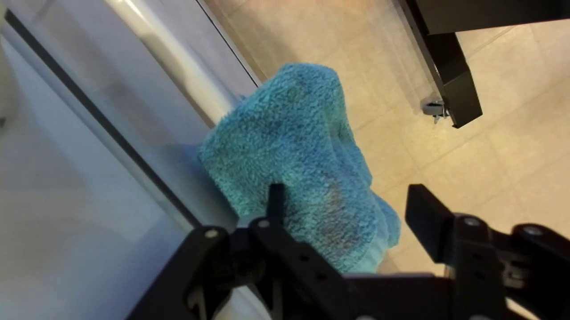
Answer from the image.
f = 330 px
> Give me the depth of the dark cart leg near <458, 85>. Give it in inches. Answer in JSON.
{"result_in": 30.7}
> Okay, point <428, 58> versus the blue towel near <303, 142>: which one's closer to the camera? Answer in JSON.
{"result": "blue towel near <303, 142>"}
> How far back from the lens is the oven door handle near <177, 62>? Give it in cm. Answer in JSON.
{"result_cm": 15.2}
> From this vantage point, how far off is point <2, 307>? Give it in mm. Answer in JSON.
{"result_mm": 76}
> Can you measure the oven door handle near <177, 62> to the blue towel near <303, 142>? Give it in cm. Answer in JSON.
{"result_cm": 7.0}
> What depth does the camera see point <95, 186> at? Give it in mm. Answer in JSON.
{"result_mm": 114}
